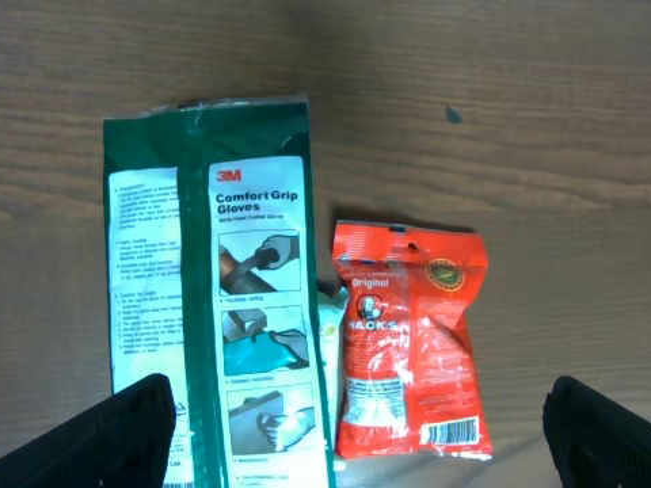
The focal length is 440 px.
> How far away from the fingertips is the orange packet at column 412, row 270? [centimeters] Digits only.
21.5
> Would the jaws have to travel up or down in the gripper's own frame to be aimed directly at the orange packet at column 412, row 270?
down
